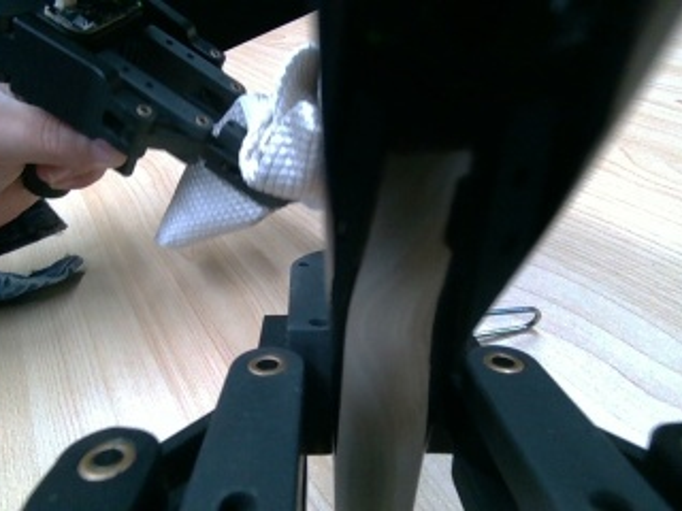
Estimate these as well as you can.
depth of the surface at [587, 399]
It's 6.7 inches away.
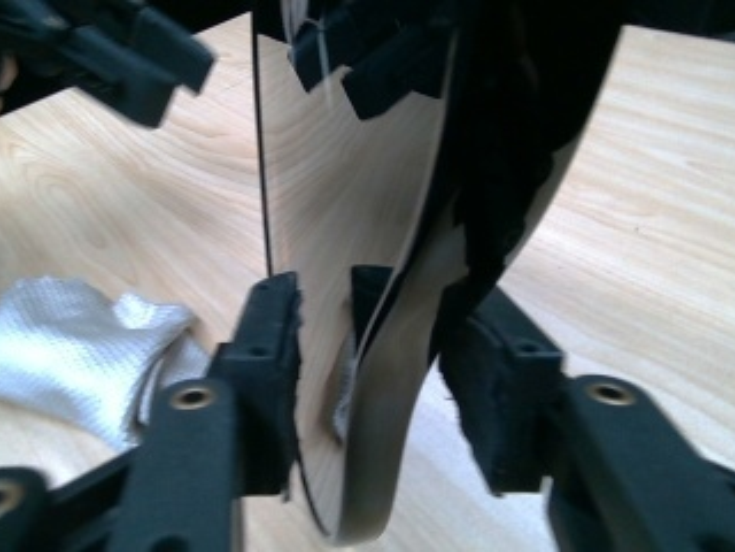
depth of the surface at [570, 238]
It's 11.1 inches away.
